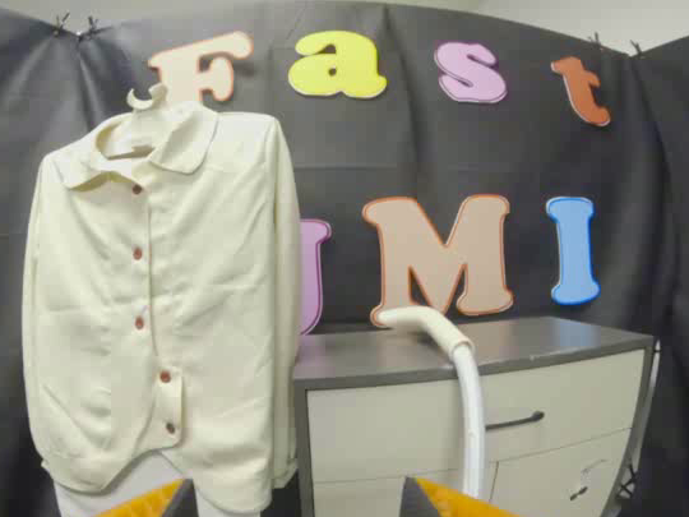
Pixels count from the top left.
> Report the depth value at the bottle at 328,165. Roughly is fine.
not visible
> Tell me the distance from the camera to the grey-topped cabinet at 397,432. Roughly is fine.
~467 millimetres
> distance from camera to the cream shirt at 160,308? Roughly is fine.
~495 millimetres
> Compared with the point at 383,38, is the point at 535,332 farther from the camera?
no
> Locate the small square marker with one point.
not in the image
> If you stretched a string from the point at 629,365 straight to the point at 240,259, how long would it be? Roughly is fine.
~597 millimetres
